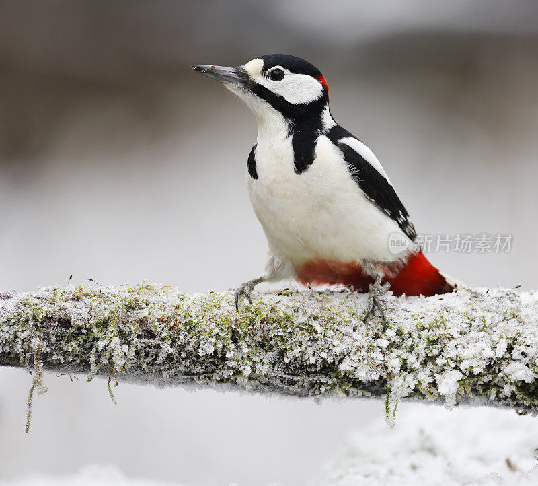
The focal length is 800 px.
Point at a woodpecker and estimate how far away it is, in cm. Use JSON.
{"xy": [322, 191], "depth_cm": 30.2}
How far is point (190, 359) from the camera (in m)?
0.273
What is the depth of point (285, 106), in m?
0.313
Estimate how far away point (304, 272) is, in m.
0.334
